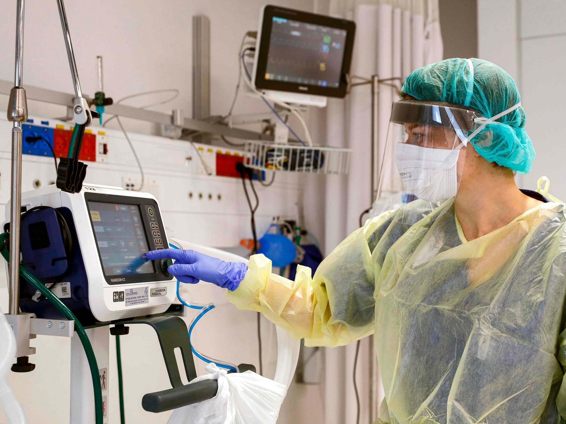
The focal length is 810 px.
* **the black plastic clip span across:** 0.05m.
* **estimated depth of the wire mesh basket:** 2.48m.
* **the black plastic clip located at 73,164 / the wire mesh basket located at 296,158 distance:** 1.12m.
